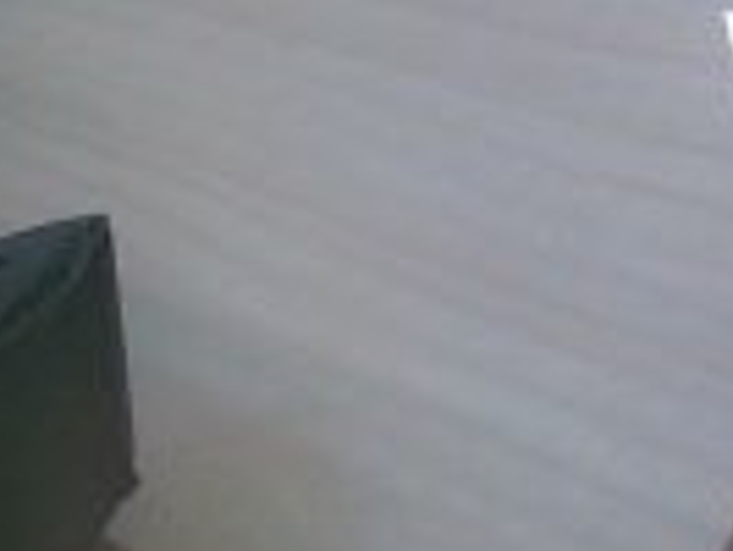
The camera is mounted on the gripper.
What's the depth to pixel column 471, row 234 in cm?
15.2 cm
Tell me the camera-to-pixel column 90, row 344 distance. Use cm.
9.5 cm
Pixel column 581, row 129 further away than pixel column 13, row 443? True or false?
true
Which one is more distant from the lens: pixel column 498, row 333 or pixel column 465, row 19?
pixel column 465, row 19
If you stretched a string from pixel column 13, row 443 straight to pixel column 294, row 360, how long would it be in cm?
7.7 cm
